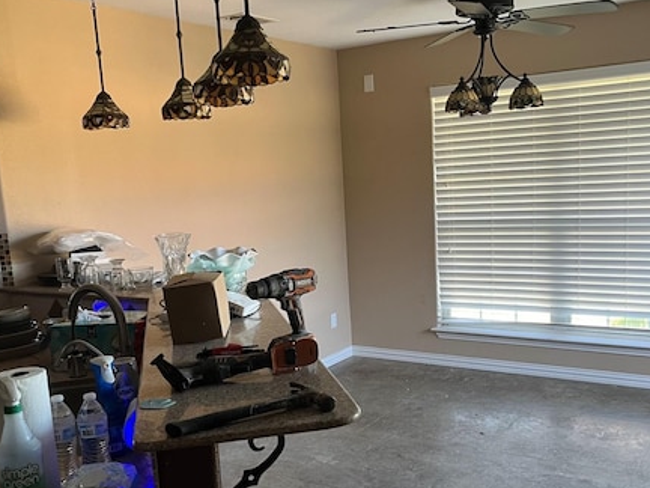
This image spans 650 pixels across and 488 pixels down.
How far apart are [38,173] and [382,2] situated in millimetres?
2165

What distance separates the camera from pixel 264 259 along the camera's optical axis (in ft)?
16.3

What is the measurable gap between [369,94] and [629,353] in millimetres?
2779

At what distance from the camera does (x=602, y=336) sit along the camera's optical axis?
4.76 m

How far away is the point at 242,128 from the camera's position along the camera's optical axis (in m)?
4.81

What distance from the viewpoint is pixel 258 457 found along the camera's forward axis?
3.85 meters

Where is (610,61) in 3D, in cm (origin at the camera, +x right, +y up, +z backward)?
(188, 120, -449)

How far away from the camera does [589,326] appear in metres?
4.82

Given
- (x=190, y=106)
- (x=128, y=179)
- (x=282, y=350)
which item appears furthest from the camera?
(x=128, y=179)

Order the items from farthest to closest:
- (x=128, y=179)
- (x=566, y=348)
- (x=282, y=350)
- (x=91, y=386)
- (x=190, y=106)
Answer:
1. (x=566, y=348)
2. (x=128, y=179)
3. (x=190, y=106)
4. (x=91, y=386)
5. (x=282, y=350)

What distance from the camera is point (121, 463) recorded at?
5.24ft

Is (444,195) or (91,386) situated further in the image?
(444,195)

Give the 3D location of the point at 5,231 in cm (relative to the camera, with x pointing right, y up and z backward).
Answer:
(-164, 6, -352)

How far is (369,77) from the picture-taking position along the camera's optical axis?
5.48 meters

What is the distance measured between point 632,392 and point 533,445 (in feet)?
3.99

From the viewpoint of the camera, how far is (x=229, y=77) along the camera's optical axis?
189 cm

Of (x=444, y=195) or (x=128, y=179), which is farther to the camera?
(x=444, y=195)

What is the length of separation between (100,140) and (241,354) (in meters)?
2.54

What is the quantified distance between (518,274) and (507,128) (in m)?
1.08

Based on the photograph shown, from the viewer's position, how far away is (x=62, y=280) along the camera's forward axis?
3408 mm

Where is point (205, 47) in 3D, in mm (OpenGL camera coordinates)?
(-783, 1284, -4535)

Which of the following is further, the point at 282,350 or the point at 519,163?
the point at 519,163

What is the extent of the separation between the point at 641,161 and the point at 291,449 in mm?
2940
